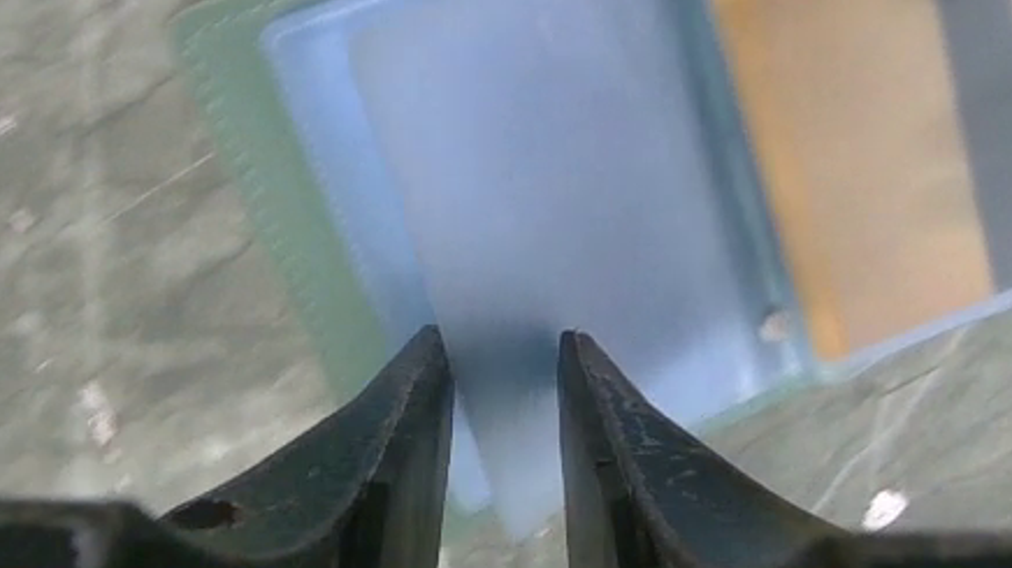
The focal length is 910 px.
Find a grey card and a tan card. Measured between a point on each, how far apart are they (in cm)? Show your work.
Grey card: at (541, 188), depth ~ 15.0 cm
Tan card: at (841, 96), depth ~ 15.0 cm
Gap in the image plane ~ 5.2 cm
Depth gap = 15.0 - 15.0 = 0.0 cm
Distance = sqrt(gap in the image plane**2 + depth gap**2) = sqrt(5.2**2 + 0.0**2) = 5.2 cm
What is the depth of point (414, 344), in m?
0.14
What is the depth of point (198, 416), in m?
0.16
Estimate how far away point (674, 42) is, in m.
0.15
